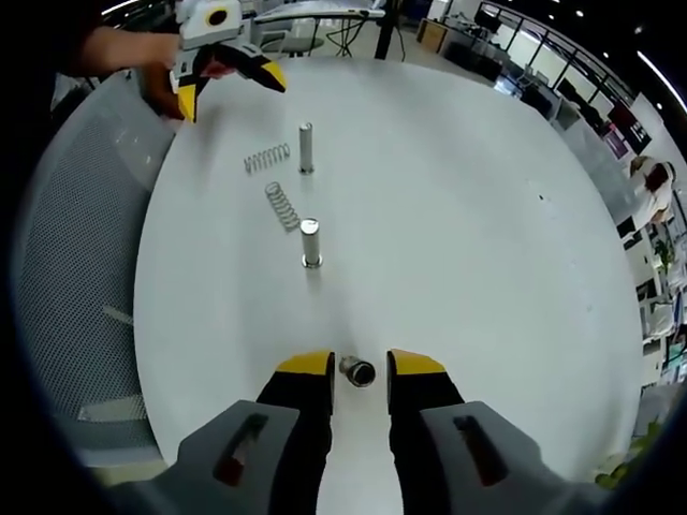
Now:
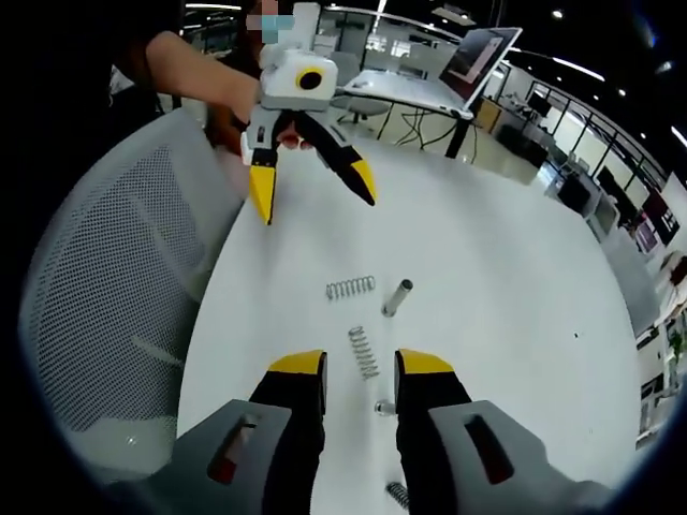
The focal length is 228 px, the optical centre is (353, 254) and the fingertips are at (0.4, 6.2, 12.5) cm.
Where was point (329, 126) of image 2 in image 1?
[241, 46]
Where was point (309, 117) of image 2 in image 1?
[224, 45]
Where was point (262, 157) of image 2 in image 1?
[186, 81]
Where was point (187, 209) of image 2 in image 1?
[122, 160]
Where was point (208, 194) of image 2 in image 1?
[143, 134]
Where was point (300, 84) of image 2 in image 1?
[209, 22]
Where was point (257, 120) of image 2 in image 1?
[180, 60]
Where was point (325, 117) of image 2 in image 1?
[238, 41]
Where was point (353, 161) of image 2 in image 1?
[263, 63]
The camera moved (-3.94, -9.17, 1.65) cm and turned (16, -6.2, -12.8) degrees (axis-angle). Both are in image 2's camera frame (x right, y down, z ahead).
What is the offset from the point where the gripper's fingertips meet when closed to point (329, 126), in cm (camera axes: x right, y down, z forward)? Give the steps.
Match in image 1: (241, 46)
Lens distortion: too large to triangulate
Depth by eye ≈ 21.7 cm
Right of the camera ≈ -2.7 cm
Down from the camera ≈ -13.8 cm
Offset = (right, down, depth) - fingertips = (-2.7, -13.8, 21.7) - (0.4, 6.2, 12.5) = (-3.1, -20.0, 9.2) cm
Between the fingers? no
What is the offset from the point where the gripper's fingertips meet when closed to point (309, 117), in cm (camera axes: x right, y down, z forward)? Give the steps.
Match in image 1: (224, 45)
Lens distortion: too large to triangulate
Depth by eye ≈ 21.0 cm
Right of the camera ≈ -4.7 cm
Down from the camera ≈ -14.7 cm
Offset = (right, down, depth) - fingertips = (-4.7, -14.7, 21.0) - (0.4, 6.2, 12.5) = (-5.1, -20.9, 8.5) cm
Between the fingers? no
